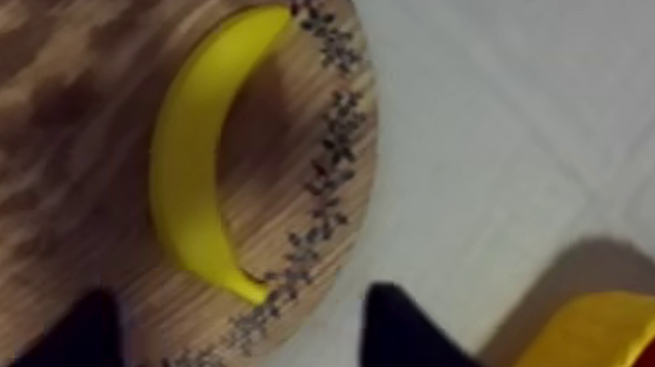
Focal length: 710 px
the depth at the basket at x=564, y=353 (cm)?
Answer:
35.5
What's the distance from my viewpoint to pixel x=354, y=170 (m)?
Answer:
0.360
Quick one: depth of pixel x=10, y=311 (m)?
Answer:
0.335
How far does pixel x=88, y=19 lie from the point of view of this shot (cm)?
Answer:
33.5
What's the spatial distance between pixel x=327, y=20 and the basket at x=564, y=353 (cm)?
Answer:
21.4
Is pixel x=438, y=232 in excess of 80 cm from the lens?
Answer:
No
